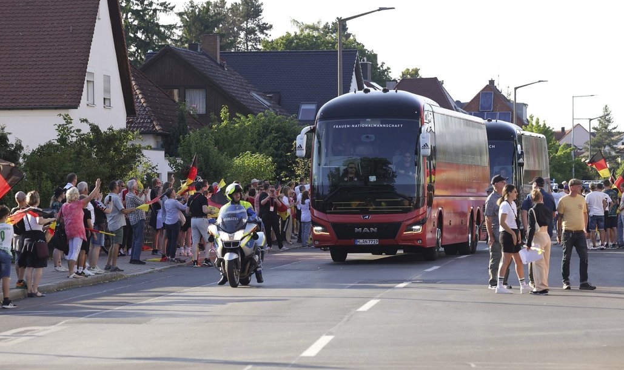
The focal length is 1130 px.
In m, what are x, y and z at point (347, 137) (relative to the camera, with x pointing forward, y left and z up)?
(24.32, -0.77, 1.01)

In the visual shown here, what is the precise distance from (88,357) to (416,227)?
1390cm

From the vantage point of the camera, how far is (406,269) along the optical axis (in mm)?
22530

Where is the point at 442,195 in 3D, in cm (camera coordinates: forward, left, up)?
(2593, -302, -23)

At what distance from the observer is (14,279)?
19.9 metres

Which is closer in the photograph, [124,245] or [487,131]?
[124,245]

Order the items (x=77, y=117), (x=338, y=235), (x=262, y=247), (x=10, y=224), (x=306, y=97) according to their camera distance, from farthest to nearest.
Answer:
(x=306, y=97)
(x=77, y=117)
(x=338, y=235)
(x=262, y=247)
(x=10, y=224)

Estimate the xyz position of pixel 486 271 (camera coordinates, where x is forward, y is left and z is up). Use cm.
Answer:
(2182, -339, -168)

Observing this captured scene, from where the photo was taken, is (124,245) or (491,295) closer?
(491,295)

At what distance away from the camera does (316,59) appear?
7825cm

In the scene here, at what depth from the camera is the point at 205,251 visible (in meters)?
24.5

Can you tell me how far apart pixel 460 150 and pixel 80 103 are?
48.5 ft

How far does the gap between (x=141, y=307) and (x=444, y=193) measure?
39.8 ft

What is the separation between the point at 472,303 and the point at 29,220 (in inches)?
267

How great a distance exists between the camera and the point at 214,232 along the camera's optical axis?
1884 cm

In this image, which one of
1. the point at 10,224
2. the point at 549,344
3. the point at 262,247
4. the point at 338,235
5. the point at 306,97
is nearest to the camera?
the point at 549,344

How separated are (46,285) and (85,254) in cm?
175

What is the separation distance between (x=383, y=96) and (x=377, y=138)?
1.11 m

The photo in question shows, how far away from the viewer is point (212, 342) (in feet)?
37.5

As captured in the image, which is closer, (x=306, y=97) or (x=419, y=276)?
(x=419, y=276)

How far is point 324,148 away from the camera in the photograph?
80.3 feet

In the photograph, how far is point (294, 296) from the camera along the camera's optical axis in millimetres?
16474

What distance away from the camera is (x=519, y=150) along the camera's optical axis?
131 feet
